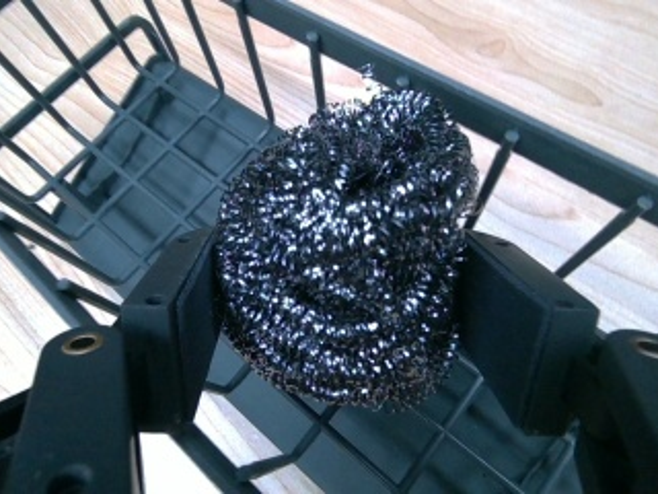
Depth reading at the steel wool scourer @ (344, 278) (metres)? -> 0.076
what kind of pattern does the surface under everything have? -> It has a light wood-grain pattern.
For this image, determine the depth of the spot at pixel (66, 208). Answer in metres. -> 0.197
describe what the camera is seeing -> A gripper is holding a shiny metal scourer over a dark wire basket on a light wood-look surface.
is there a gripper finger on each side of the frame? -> Yes, left and right.
The spot at pixel (654, 108) or the spot at pixel (449, 81): which one is farther away from the camera? -> spot at pixel (654, 108)
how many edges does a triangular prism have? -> Nine edges.
